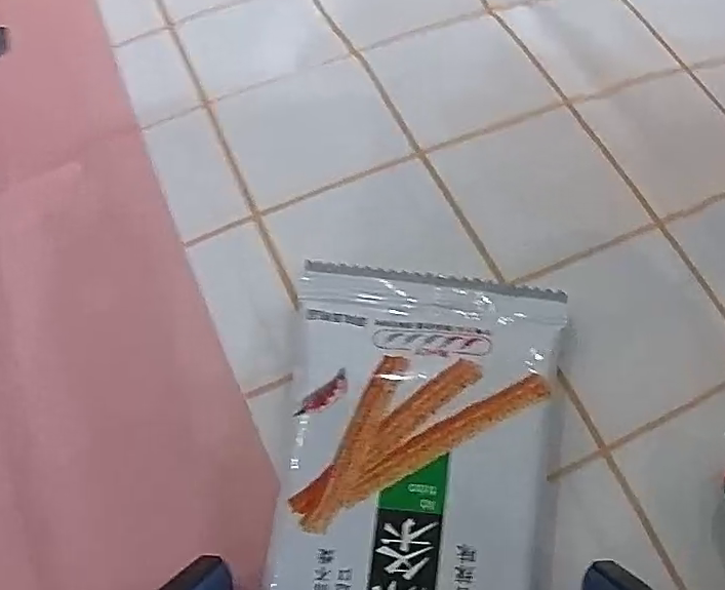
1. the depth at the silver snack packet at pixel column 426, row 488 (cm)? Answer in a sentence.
In camera coordinates, the silver snack packet at pixel column 426, row 488 has a depth of 16.3 centimetres.
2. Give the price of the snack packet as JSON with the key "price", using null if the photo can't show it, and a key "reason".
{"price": null, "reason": "The price can't be told from the photo."}
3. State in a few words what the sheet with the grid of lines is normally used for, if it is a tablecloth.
Covering a table
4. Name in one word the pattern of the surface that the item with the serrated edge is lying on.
Checked
